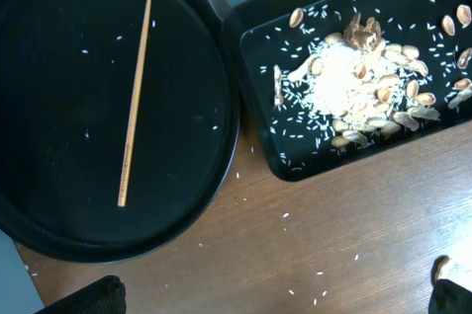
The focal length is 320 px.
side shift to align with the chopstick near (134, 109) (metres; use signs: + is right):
-0.168
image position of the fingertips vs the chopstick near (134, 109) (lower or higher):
lower
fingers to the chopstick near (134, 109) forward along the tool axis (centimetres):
30.3
